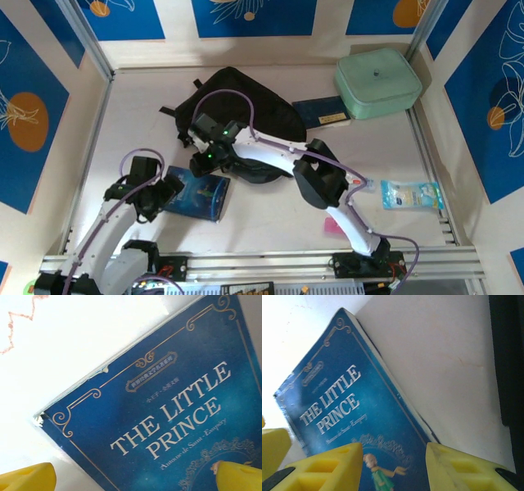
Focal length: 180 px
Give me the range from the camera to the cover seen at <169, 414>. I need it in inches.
5.0
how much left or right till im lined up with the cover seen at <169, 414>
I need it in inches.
right 0.9
